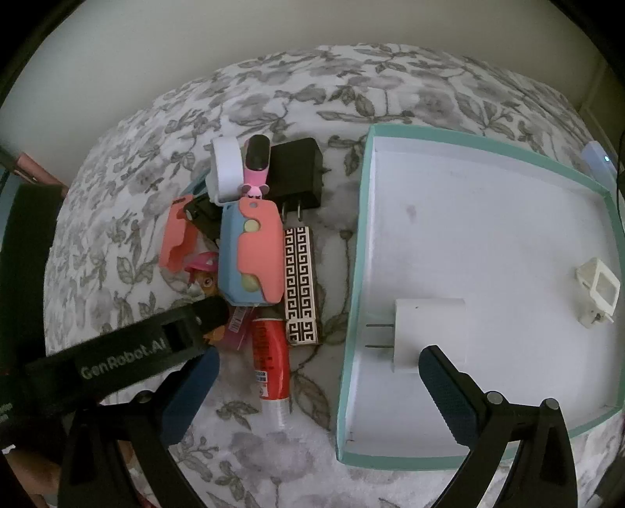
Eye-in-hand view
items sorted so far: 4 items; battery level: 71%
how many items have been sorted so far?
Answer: 4 items have been sorted so far.
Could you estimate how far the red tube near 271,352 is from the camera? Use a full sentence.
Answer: The depth of the red tube near 271,352 is 13.9cm.
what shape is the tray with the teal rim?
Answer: roughly square, rounded corners
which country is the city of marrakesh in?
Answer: morocco
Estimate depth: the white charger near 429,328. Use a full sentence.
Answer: The depth at the white charger near 429,328 is 11.5cm.
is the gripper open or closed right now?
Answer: it's open
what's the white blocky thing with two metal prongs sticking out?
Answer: a plug-in charger
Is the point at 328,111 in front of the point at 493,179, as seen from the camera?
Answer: no
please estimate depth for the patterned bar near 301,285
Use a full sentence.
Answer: Measured from the camera, the patterned bar near 301,285 is 15.1cm away.
